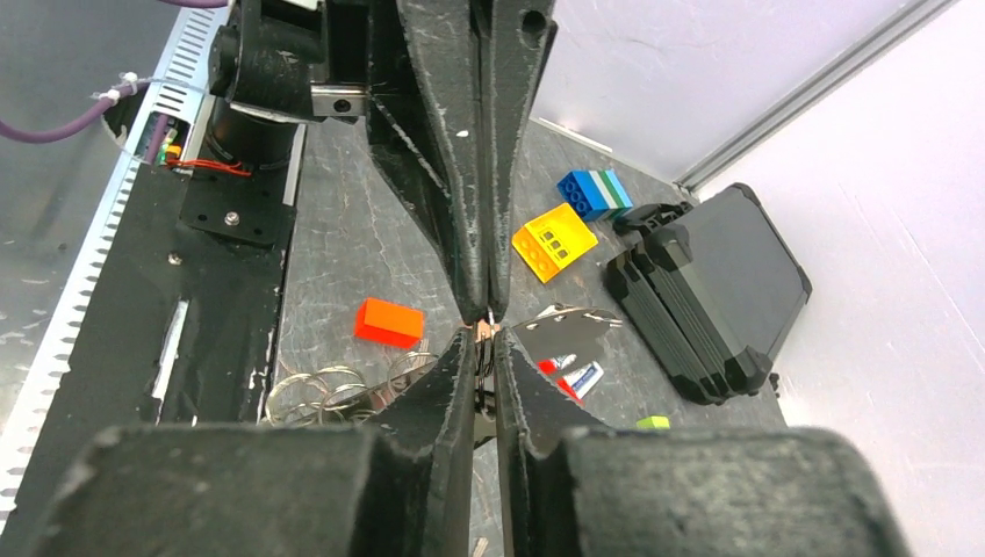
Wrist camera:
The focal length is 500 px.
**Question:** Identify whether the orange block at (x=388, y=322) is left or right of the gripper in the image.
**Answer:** The answer is left.

